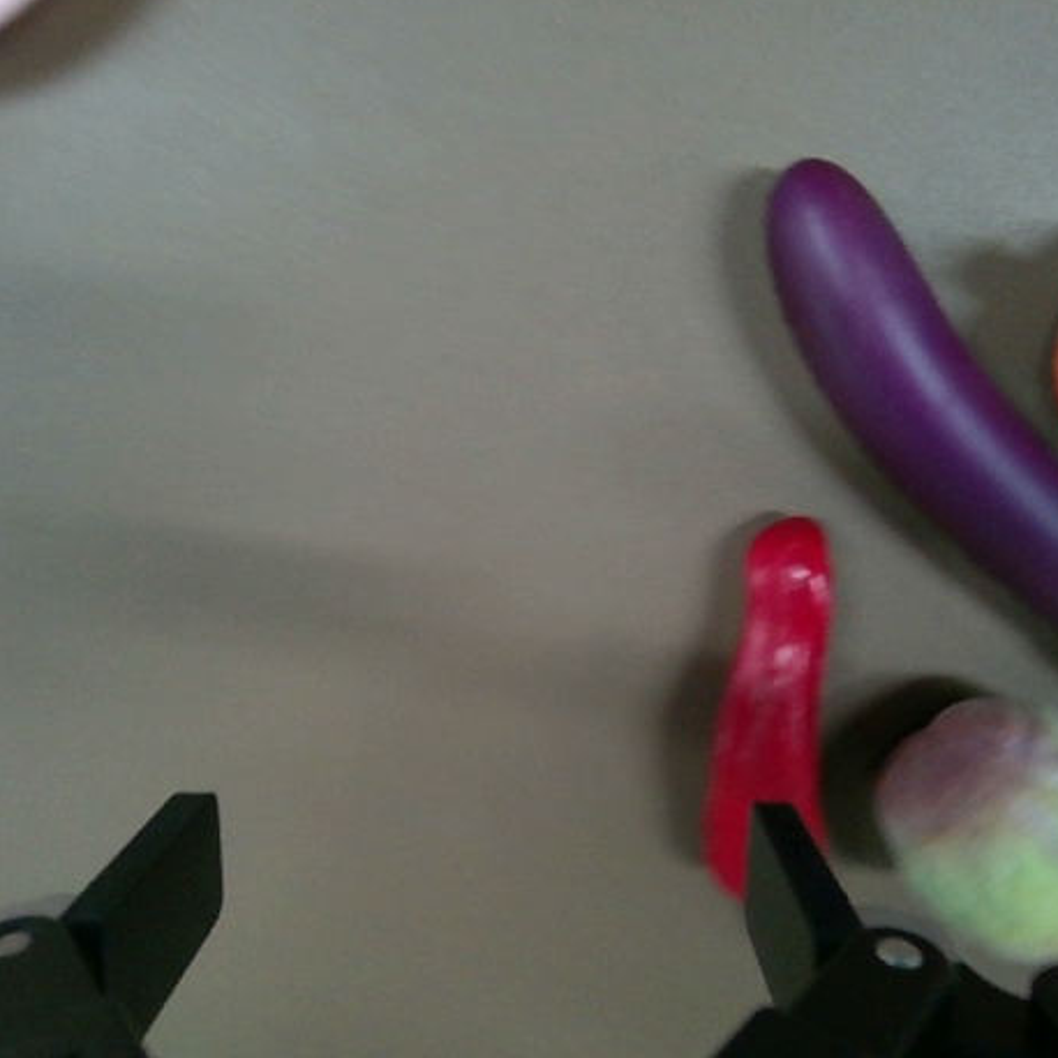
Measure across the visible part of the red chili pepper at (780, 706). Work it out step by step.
Real size ≈ 3.1 cm
Endpoints: (721, 705), (818, 707)
Size in the image = √((818 - 721)² + (707 - 705)²) = 97 px
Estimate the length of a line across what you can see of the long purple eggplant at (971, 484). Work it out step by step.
Real size ≈ 3.8 cm
Endpoints: (931, 519), (1033, 432)
Size in the image = √((1033 - 931)² + (519 - 432)²) = 134 px
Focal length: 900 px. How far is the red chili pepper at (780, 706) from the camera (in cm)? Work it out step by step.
Depth = focal length · real size / size in the image = 900 · 3.1 / 97 = 28.8 cm
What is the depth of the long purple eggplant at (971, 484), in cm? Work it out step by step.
Depth = focal length · real size / size in the image = 900 · 3.8 / 134 = 25.5 cm
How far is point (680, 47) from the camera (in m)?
0.263
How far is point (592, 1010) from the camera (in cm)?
35.5
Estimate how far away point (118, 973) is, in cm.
11.6
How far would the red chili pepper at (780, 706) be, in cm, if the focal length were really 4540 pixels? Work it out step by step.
Depth = focal length · real size / size in the image = 4540 · 3.1 / 97 = 145.1 cm
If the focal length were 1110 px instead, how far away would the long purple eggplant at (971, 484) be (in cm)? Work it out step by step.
Depth = focal length · real size / size in the image = 1110 · 3.8 / 134 = 31.5 cm
